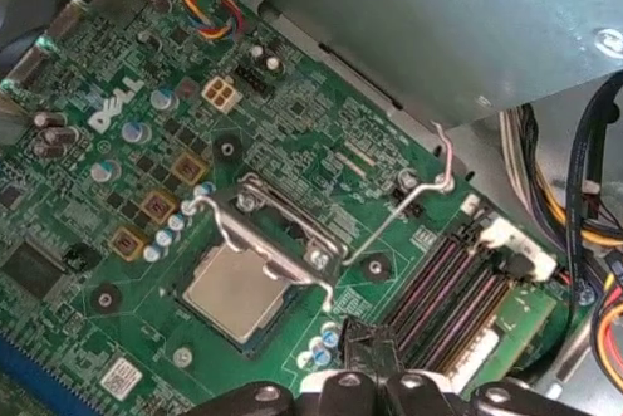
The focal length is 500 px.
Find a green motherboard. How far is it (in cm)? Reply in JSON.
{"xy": [54, 259], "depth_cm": 19.3}
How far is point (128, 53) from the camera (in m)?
0.201
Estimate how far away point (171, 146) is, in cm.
20.0
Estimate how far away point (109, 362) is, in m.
0.193
